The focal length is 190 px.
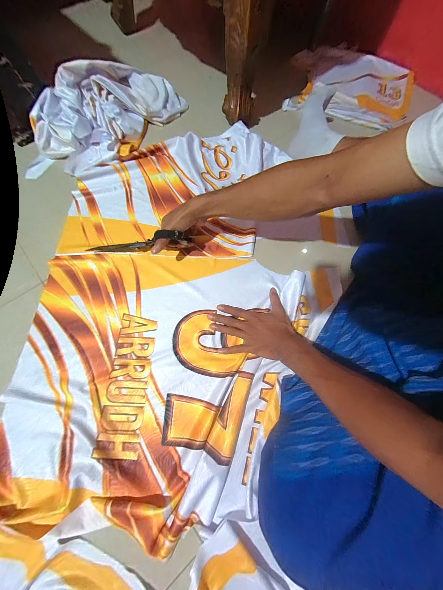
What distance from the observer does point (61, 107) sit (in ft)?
1.771

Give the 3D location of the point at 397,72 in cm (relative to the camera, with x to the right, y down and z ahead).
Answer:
(66.6, -84.1, 73.4)

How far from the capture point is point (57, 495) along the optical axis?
1.079 feet

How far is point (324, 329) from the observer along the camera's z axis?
0.414m

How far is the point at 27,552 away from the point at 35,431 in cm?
16.6

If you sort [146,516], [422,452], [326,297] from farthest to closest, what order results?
[326,297] → [146,516] → [422,452]

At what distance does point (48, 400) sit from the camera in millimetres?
371

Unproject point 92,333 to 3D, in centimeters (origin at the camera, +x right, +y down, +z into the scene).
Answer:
(-27.6, 8.2, 41.6)

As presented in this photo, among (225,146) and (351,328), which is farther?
(225,146)

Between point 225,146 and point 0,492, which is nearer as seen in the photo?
point 0,492

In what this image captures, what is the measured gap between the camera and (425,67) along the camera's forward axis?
0.869m

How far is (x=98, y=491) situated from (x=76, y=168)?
2.435ft

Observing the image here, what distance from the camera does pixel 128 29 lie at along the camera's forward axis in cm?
78.3

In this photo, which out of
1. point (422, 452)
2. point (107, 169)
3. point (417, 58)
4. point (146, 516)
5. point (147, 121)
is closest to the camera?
point (422, 452)

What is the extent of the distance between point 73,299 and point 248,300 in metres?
0.396

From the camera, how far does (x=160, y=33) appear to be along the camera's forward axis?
752 millimetres

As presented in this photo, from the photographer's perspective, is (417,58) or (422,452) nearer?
(422,452)

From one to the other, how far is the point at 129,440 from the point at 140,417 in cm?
3.9

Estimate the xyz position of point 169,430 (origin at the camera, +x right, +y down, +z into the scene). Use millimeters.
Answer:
(-97, 252, 362)

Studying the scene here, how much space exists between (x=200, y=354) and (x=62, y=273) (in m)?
0.375

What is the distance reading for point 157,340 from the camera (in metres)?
0.413

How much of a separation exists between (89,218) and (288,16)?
2.672ft

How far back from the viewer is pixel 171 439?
0.356 metres
